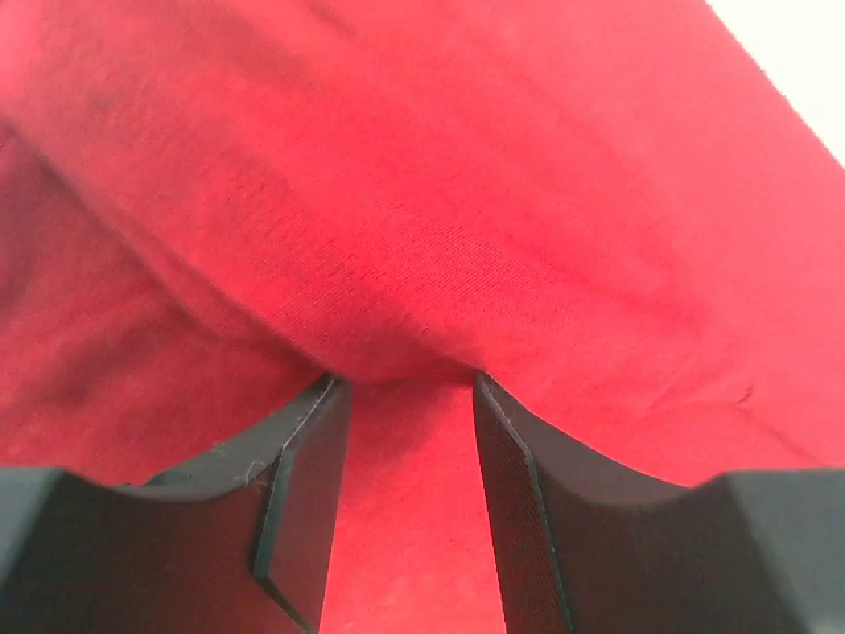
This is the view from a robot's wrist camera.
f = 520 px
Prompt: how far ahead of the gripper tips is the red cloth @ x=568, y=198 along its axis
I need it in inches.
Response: Counting only the direction the gripper points, the red cloth @ x=568, y=198 is ahead of the jaw tips by 1.9 in.

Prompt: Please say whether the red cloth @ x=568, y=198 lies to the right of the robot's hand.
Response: Yes.

